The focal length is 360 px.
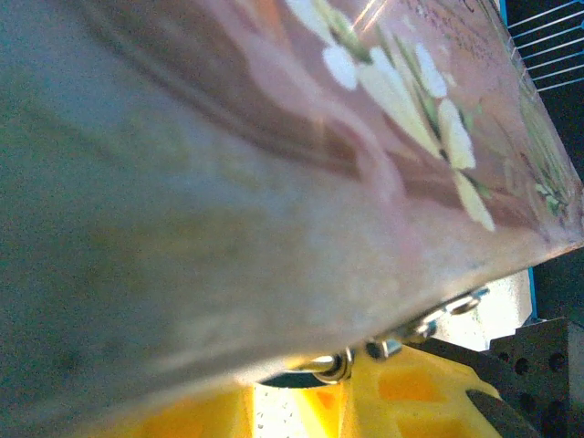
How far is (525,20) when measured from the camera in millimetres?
557

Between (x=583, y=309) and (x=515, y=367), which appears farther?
(x=583, y=309)

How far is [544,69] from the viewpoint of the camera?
0.547m

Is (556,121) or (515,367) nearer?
(515,367)

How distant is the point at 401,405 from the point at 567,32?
680mm

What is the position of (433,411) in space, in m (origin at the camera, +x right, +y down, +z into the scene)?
(0.022, 0.030, 0.055)

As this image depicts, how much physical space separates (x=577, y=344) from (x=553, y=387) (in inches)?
0.72

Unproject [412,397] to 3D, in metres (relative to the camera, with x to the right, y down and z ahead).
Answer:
(0.021, 0.030, 0.060)

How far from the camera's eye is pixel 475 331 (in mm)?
384

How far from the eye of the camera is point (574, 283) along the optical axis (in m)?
0.545

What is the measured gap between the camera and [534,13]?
54.8 cm

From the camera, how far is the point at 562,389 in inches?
4.56

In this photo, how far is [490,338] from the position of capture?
1.357ft

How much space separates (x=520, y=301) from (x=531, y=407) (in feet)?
1.520

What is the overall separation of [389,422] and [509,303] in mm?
505

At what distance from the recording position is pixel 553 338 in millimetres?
127

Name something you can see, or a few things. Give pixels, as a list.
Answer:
- box (273,155)
